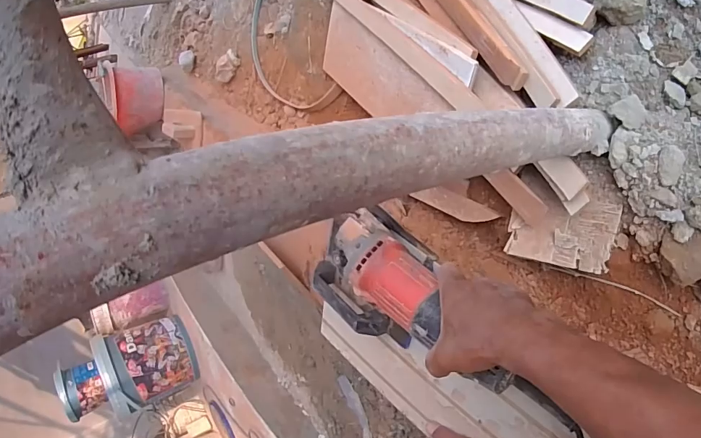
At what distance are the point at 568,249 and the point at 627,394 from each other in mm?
219

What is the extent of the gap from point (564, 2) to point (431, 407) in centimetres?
50.3

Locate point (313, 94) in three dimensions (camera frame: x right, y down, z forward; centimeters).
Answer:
(-8.4, -24.5, 86.6)

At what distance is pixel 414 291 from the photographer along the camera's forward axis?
0.41 meters

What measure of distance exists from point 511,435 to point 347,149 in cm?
40.1

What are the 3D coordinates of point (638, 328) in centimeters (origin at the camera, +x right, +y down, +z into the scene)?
(30.6, 11.3, 39.6)

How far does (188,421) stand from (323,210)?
1.90 meters

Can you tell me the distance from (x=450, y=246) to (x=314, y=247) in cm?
21.7

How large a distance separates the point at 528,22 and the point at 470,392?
0.42m

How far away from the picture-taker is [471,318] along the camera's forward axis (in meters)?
0.33

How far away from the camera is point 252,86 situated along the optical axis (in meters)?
1.08

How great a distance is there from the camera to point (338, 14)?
706 millimetres

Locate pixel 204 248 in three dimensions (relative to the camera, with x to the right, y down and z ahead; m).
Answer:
(-0.051, 0.008, 0.149)

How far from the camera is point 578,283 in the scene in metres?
0.45

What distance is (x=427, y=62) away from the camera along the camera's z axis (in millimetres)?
488

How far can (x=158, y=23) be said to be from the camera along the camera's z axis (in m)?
1.71

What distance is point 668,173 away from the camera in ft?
1.05

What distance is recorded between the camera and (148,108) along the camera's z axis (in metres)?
1.39
